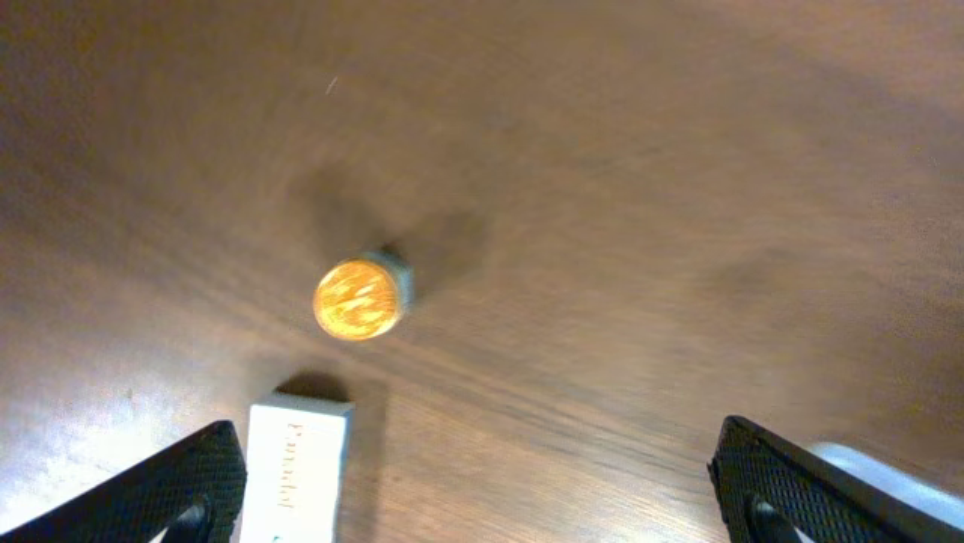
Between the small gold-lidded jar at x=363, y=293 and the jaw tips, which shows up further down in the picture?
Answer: The jaw tips are further down in the picture.
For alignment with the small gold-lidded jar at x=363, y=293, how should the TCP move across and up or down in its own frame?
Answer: Shift 5.6 centimetres to the left and 4.0 centimetres down.
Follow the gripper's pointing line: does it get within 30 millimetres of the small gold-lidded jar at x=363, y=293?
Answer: no
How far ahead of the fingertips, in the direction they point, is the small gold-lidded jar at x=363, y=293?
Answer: That'd be 13.5 centimetres.
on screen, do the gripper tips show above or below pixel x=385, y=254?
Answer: The gripper tips appear below pixel x=385, y=254 in the camera image.
